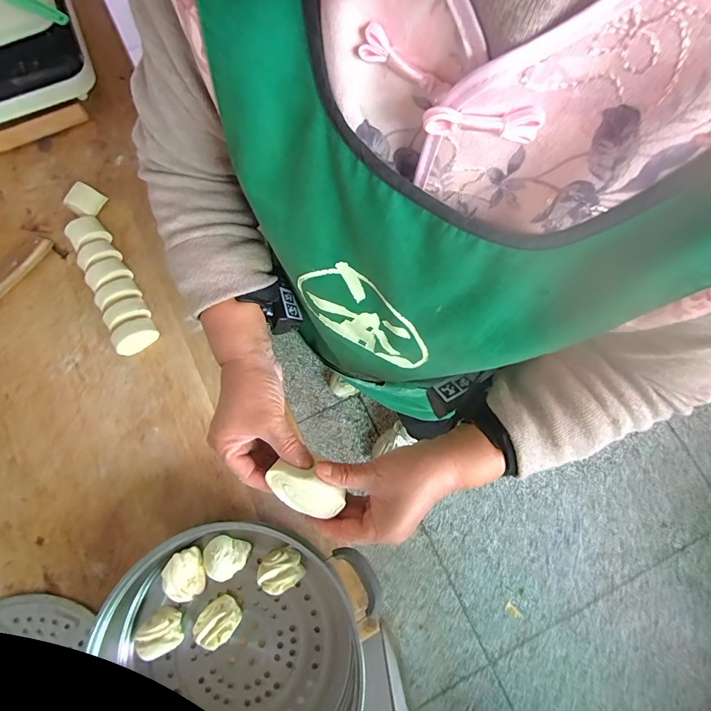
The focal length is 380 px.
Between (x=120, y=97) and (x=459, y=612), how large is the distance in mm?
1594

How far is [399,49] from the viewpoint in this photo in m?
0.161

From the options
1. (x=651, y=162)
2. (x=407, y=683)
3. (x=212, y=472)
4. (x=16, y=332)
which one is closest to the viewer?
(x=651, y=162)

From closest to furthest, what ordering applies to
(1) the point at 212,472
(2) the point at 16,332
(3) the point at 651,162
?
(3) the point at 651,162
(1) the point at 212,472
(2) the point at 16,332

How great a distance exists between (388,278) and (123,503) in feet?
1.768

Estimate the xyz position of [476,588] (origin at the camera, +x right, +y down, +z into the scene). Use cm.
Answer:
(39.3, 75.4, 122.7)

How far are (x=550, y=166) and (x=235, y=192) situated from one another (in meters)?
0.275

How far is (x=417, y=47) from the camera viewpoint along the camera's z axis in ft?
0.520

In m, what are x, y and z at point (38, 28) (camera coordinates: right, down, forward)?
(-0.514, -0.530, 0.614)

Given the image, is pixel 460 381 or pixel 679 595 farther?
pixel 679 595

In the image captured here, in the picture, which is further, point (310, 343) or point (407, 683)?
point (407, 683)

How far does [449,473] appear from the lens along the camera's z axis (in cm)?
29.9

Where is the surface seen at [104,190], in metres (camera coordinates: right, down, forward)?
(-0.437, -0.286, 0.659)

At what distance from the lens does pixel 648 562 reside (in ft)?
4.128

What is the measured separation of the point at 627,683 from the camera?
1.159 m

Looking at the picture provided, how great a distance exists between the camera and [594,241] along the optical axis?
0.173 meters

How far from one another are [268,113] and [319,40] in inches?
1.78

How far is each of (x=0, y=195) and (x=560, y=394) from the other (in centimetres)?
92.6

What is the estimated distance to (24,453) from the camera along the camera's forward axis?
0.569 metres

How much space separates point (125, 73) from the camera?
71.0cm

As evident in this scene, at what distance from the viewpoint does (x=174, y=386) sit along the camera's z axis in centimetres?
58.4

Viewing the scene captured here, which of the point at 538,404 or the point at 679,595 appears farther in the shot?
the point at 679,595

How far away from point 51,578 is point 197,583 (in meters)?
0.208
